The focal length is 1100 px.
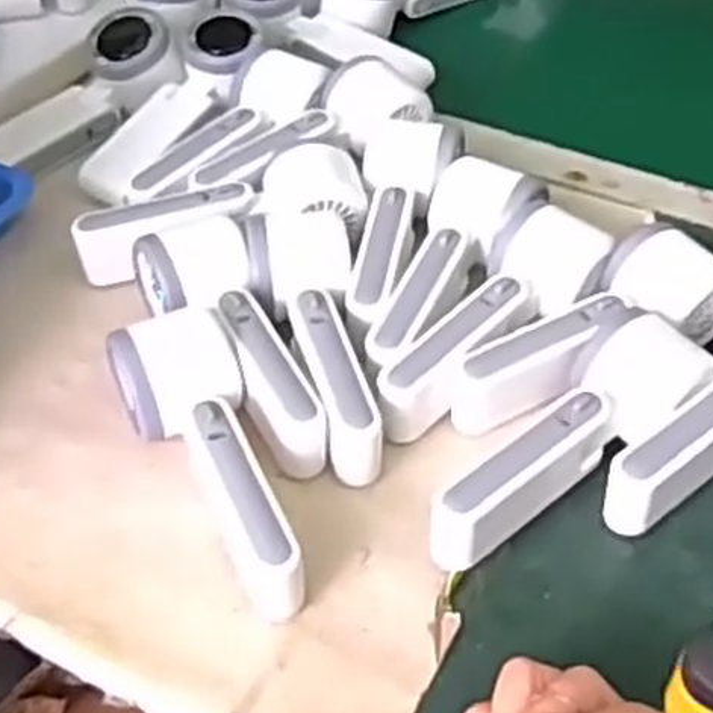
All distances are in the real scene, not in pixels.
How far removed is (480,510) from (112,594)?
167 millimetres

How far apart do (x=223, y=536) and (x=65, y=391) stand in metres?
0.136

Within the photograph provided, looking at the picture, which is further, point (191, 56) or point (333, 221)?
point (191, 56)

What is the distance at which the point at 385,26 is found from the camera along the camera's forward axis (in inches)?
33.20

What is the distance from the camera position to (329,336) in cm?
55.4

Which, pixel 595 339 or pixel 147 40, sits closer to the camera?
pixel 595 339

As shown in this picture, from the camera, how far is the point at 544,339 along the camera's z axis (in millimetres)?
551

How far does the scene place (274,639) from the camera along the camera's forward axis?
47.9cm

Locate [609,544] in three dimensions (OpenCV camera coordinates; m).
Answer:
(0.119, 0.088, 0.521)

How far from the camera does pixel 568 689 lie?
1.395ft

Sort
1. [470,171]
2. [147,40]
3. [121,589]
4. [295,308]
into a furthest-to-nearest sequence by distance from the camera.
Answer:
[147,40]
[470,171]
[295,308]
[121,589]

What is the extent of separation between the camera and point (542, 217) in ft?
1.977

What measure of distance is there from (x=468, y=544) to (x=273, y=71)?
1.206 feet

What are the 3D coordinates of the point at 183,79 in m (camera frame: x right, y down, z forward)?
(-0.117, -0.188, 0.744)

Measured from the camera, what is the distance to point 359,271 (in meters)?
0.595

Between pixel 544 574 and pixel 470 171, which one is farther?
pixel 470 171

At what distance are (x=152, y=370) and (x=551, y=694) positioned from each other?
0.236 meters

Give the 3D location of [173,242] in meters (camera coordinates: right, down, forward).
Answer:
(-0.097, -0.061, 0.588)

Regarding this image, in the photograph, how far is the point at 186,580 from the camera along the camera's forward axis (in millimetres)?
500

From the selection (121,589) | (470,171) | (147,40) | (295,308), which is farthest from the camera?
(147,40)

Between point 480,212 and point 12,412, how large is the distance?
0.277 m

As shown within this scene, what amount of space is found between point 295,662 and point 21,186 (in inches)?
14.28

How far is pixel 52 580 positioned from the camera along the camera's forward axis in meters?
0.502
